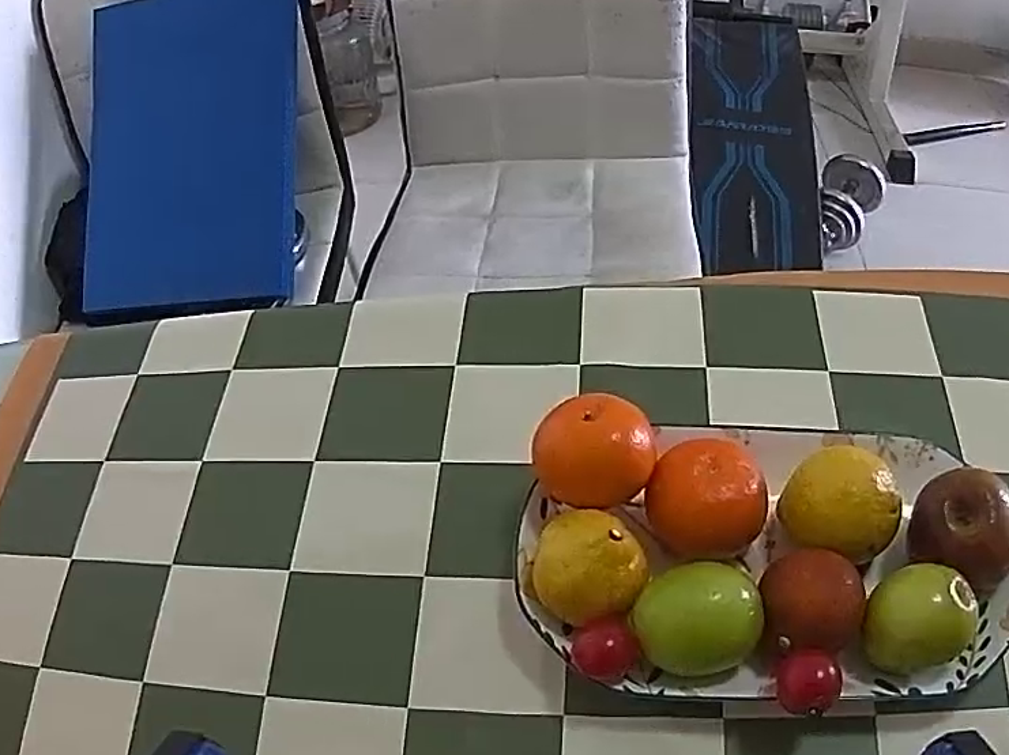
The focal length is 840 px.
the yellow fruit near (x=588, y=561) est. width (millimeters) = 53
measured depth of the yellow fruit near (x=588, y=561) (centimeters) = 37.1
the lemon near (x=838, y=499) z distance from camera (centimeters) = 38.2
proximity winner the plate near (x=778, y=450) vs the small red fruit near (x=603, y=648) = small red fruit
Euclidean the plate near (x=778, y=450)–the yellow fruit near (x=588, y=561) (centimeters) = 13.9
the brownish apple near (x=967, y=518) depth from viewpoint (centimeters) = 37.4
